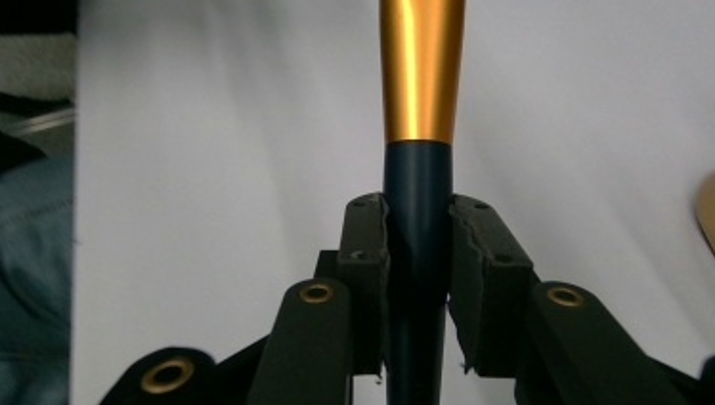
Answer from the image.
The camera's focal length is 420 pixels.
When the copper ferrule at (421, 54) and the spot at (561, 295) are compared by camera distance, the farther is the copper ferrule at (421, 54).
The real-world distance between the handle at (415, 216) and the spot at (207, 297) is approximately 15.7 centimeters.
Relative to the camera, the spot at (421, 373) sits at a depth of 8.4 centimeters.
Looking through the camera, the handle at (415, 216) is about 8.3 centimeters away.
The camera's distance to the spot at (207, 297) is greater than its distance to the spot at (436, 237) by 12.4 centimeters.
